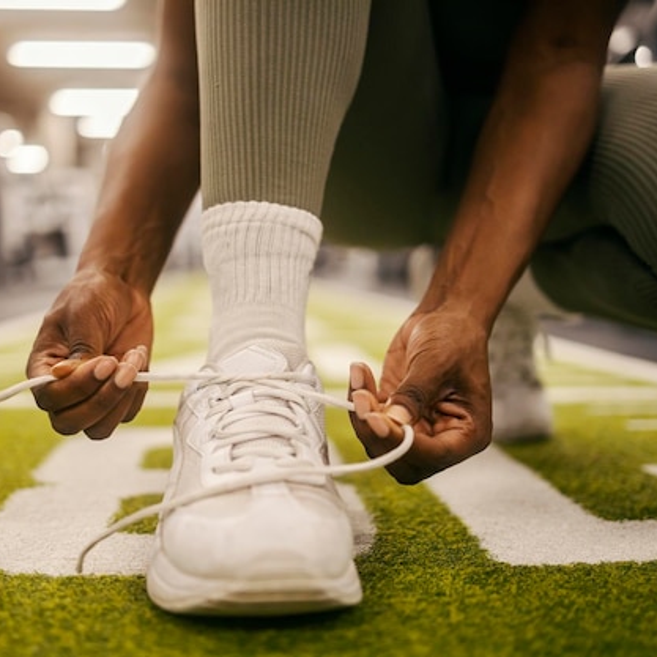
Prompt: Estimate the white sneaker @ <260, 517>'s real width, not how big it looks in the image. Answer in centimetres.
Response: 9.0 centimeters

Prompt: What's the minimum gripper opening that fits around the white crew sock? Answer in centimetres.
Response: 8.2 centimeters

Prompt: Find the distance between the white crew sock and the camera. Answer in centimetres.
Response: 78.4 centimeters

